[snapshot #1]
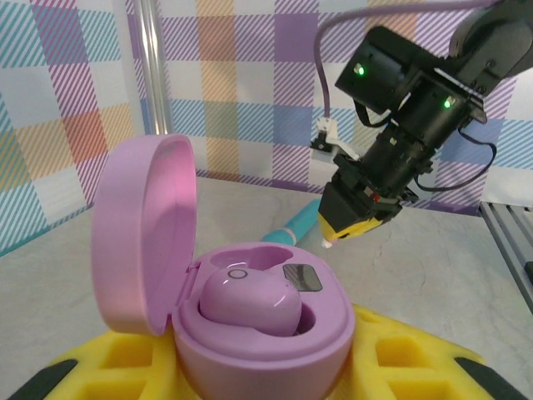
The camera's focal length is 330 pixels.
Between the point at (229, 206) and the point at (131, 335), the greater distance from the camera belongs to the point at (229, 206).
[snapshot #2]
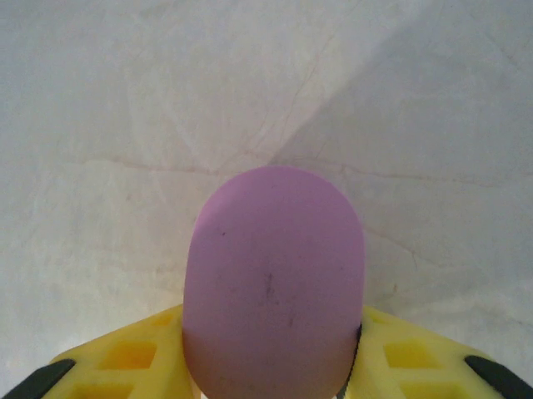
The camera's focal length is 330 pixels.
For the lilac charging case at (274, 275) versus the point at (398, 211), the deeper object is the point at (398, 211).
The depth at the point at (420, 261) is 96 mm.
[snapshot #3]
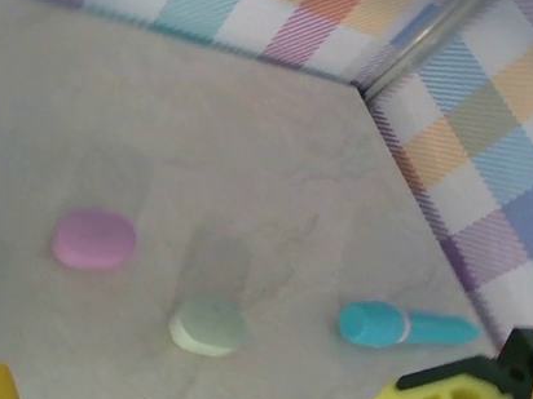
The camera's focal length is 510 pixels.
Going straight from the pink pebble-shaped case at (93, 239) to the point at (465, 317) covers 508 mm.
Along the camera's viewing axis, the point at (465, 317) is 668 mm out.
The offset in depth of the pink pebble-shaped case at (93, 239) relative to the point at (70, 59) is -121 mm.
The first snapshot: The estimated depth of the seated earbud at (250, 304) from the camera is 62 mm.
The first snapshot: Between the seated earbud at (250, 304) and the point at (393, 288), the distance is 408 mm.
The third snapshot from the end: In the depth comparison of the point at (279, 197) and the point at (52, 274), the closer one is the point at (52, 274).
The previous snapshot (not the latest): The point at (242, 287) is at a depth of 70 mm.
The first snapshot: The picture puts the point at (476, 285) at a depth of 425 mm.
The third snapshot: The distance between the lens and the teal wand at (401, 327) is 505 mm.
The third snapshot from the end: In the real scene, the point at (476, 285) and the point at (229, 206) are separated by 415 mm, point to point.
